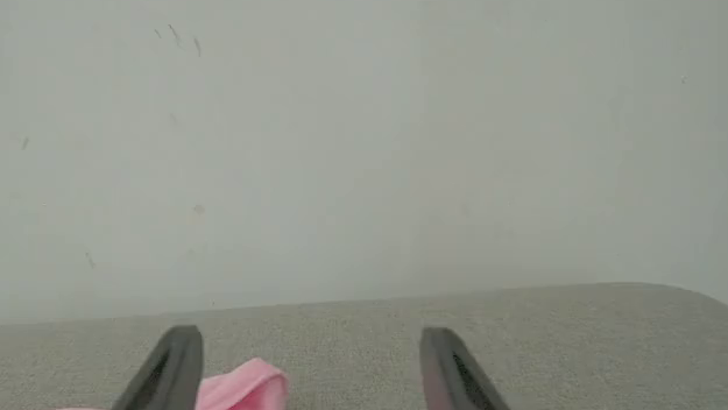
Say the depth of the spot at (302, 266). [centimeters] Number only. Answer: 58.7
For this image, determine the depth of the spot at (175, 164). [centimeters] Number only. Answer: 55.1
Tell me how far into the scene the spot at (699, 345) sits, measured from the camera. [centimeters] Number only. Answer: 37.2
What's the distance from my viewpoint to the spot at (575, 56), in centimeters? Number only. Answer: 53.7
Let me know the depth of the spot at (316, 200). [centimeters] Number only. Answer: 56.8
